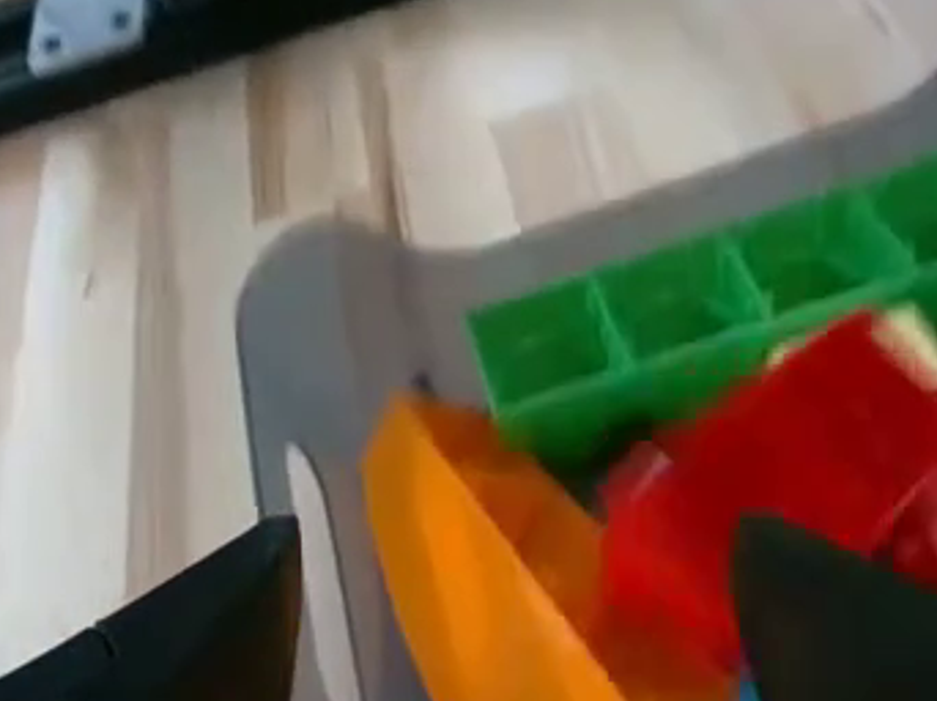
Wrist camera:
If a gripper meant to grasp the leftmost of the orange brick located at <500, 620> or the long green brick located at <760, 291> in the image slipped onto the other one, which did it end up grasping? the long green brick
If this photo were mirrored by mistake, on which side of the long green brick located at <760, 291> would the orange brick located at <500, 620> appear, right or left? right
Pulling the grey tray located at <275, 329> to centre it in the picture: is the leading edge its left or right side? right
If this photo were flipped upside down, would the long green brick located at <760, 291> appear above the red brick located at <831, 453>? no
